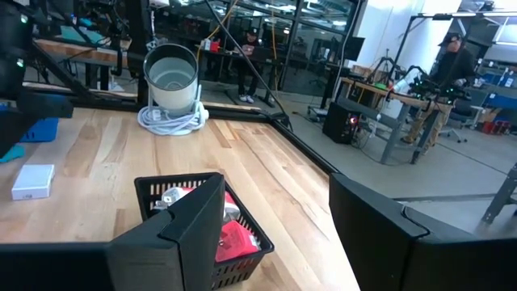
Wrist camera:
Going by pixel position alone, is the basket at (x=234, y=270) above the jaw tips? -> No.
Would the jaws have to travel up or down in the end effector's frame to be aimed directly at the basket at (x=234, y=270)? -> down
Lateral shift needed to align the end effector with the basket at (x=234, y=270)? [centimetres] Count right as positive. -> -3.3
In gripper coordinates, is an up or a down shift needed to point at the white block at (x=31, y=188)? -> down
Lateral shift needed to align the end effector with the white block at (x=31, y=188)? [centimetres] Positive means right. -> -29.1
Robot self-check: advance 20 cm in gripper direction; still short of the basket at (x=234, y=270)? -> No.
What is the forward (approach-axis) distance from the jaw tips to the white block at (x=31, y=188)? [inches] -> 7.3
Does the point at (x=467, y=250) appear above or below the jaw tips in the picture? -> Below.
